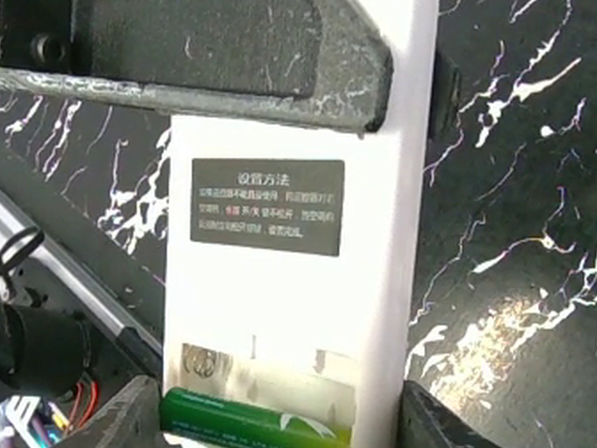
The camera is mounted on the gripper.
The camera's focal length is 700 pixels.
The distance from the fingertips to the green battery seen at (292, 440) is 2.0 centimeters.
